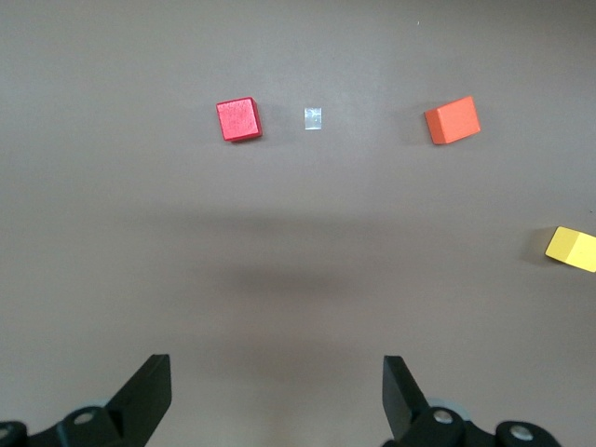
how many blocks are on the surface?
There are three blocks.
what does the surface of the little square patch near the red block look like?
shiny and silvery
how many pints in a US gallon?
8 pints
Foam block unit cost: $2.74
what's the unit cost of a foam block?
A foam block costs $2.74.
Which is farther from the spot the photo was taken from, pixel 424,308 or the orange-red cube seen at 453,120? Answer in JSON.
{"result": "pixel 424,308"}
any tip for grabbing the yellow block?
shift right to see it fully first
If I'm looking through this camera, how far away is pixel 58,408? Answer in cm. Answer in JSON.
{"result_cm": 61.5}
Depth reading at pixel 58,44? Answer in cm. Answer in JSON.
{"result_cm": 49.6}
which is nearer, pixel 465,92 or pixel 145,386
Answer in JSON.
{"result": "pixel 145,386"}
